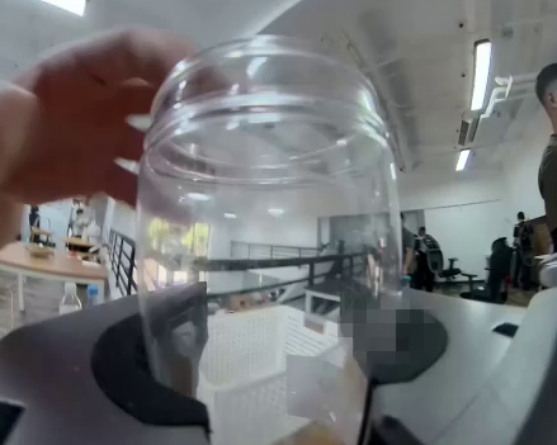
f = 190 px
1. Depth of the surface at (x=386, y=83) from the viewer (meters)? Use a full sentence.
The surface at (x=386, y=83) appears at a camera distance of 2.18 meters.
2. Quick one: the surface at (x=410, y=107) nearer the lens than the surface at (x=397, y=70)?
nope
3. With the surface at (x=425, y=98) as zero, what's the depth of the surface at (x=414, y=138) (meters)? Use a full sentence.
With the surface at (x=425, y=98) set to zero depth, the surface at (x=414, y=138) sits at 1.28 meters.
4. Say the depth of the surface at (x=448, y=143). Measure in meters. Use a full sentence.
Looking through the camera, the surface at (x=448, y=143) is about 3.52 meters away.
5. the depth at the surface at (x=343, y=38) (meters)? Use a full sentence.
The image puts the surface at (x=343, y=38) at a depth of 1.54 meters.
